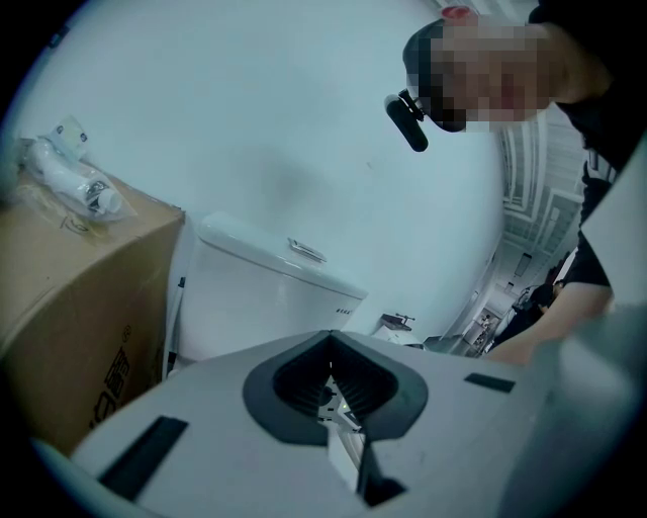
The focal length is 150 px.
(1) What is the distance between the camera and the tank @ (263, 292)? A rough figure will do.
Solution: Along the camera's viewing axis, the tank @ (263, 292) is 9 in out.
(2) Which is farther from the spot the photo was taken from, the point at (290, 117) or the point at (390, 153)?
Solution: Looking at the point at (290, 117) and the point at (390, 153), the one further back is the point at (390, 153).
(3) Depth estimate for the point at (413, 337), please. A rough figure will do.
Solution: In camera coordinates, the point at (413, 337) has a depth of 32 in.
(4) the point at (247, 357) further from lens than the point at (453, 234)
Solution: No.
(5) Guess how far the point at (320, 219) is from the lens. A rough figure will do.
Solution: The depth of the point at (320, 219) is 18 in.
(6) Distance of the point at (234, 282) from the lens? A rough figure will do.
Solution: Seen from the camera, the point at (234, 282) lies at a depth of 8 in.
